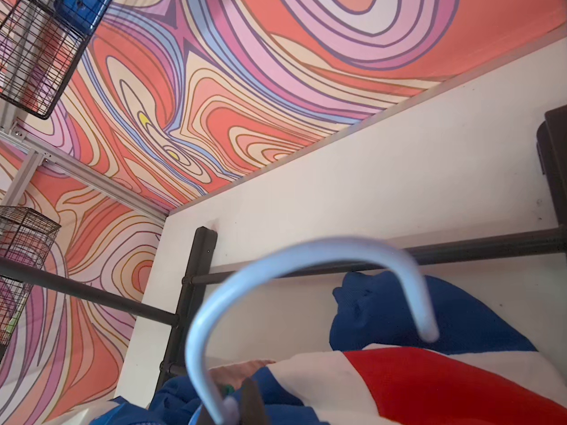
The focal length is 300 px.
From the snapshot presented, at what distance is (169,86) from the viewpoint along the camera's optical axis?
1.771 feet

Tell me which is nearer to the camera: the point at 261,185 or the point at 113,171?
the point at 261,185

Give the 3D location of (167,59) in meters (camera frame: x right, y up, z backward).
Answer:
(-0.198, 0.242, -0.495)

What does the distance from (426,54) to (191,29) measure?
1.108 feet

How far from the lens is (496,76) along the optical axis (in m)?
0.420

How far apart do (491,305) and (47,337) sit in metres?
0.844

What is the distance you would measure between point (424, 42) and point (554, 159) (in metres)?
0.219

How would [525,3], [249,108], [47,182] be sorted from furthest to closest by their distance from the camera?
[47,182], [249,108], [525,3]

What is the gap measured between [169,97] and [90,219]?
0.440 meters

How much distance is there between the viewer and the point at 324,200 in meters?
0.509

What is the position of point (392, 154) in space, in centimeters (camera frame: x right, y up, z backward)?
(14.9, 7.7, -46.4)

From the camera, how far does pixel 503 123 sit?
1.273 ft

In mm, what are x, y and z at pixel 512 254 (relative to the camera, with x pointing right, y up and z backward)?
(202, -36, -308)

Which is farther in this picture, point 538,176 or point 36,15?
point 36,15

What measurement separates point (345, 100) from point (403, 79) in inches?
3.34

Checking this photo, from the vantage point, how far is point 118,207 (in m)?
0.833

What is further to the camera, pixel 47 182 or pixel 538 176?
pixel 47 182

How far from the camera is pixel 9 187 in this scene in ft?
2.070

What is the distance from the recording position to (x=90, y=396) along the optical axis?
0.676 metres

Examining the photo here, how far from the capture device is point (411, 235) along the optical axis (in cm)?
39.2

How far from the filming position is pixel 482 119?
1.326ft

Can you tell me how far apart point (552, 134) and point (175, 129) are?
1.887 ft

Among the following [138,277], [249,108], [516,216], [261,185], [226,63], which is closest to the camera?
[516,216]
